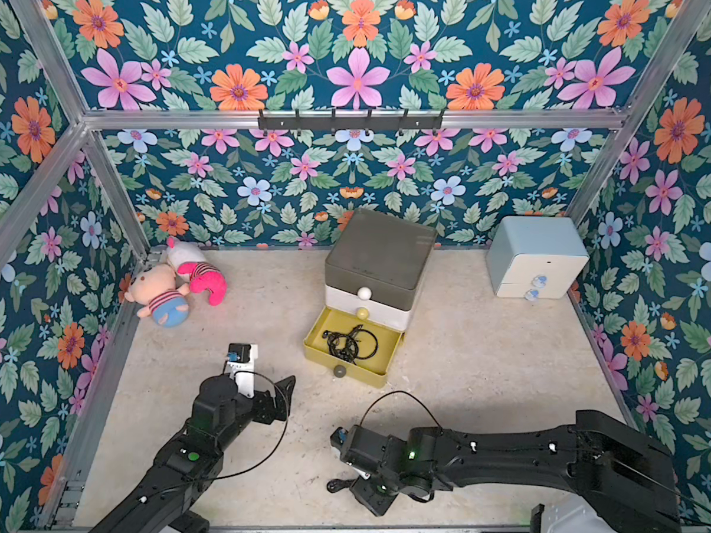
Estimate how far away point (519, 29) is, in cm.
82.1
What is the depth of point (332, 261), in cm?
91.3
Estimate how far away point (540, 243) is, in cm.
102.2
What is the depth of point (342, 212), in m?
1.171
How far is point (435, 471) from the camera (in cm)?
56.6
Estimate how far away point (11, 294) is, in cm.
77.9
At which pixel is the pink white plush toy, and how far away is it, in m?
(190, 262), 1.067 m
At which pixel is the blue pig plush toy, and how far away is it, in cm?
(154, 285), 105.3 cm
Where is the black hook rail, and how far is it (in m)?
(298, 123), 0.936 m
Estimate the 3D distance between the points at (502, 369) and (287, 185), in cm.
68.6
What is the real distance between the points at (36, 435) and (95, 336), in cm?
26.8
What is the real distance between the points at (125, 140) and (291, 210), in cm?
42.9
